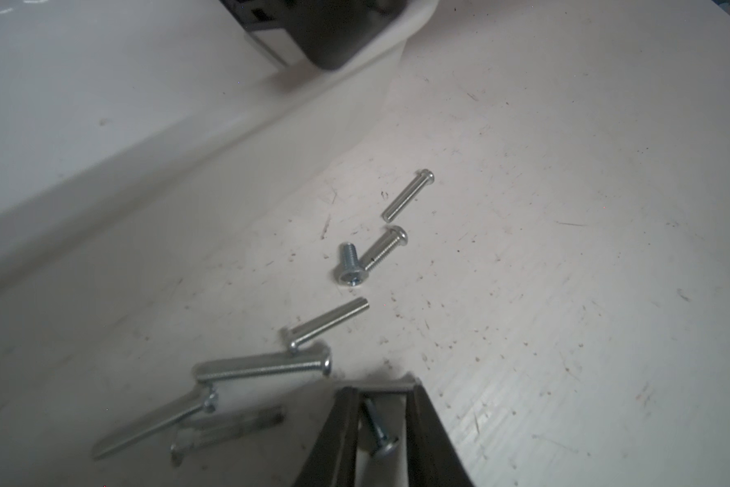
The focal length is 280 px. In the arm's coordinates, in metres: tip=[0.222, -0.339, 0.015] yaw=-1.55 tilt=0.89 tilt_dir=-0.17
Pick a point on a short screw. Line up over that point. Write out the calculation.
Short screw: at (381, 429)
Spot straight below the gripper: (380, 394)
Error right in the picture: about 0.000 m
Error up in the picture: about -0.010 m
Picture right, in the arm's axes = (cos(yaw), sin(yaw)) = (cos(-1.55), sin(-1.55)) = (0.021, -1.000)
Picture up, in the arm's axes = (-sin(yaw), cos(yaw)) = (1.000, 0.021)
Move = error right * picture right + error up * picture up = 0.000 * (0.021, -1.000) + (-0.010) * (1.000, 0.021) = (-0.010, 0.000) m
New position = tip + move = (0.222, -0.339) + (-0.010, 0.000) = (0.212, -0.339) m
Distance to move = sqrt((-0.010)^2 + 0.000^2) = 0.010 m
Already lined up (within 0.02 m)? 0.010 < 0.02, so yes
